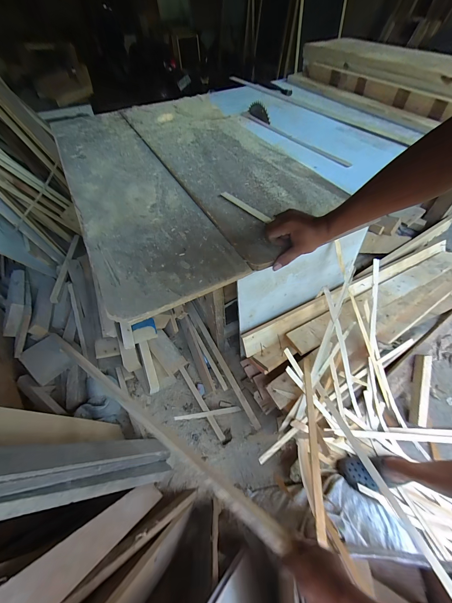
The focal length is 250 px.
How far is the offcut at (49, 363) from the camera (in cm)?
108.8
